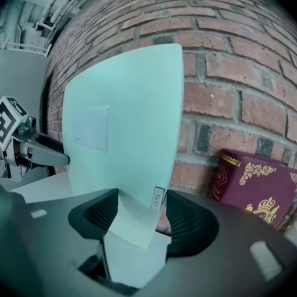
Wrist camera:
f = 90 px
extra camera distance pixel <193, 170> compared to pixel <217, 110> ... 1.1 inches
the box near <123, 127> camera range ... 3.3 inches
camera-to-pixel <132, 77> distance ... 2.8 inches
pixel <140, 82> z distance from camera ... 2.7 inches
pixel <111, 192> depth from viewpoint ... 3.2 inches
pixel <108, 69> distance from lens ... 3.1 inches
